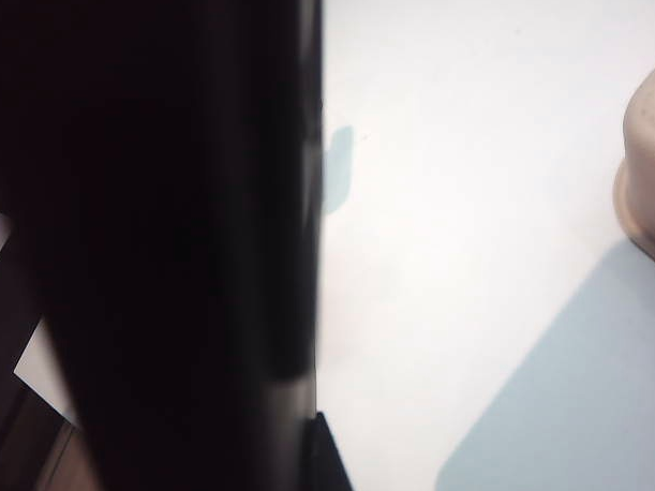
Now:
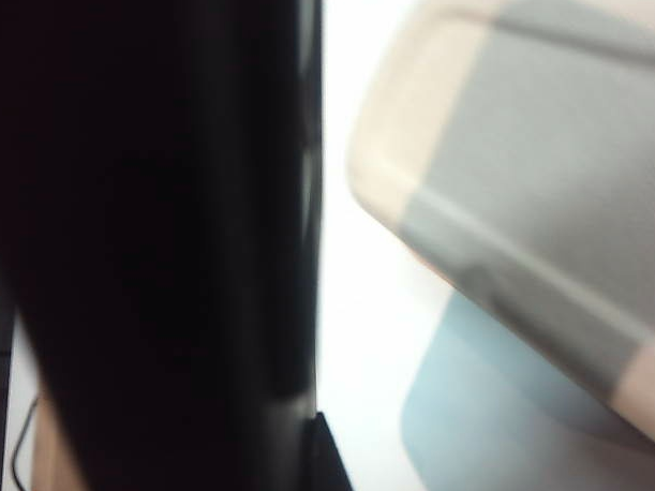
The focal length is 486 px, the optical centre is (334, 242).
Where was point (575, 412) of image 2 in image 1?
out of view
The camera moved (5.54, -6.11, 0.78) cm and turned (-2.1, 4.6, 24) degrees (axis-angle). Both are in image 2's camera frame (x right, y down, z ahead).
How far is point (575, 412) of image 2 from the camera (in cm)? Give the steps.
Match in image 1: out of view, so can't triangulate
Estimated depth ≈ 15.1 cm
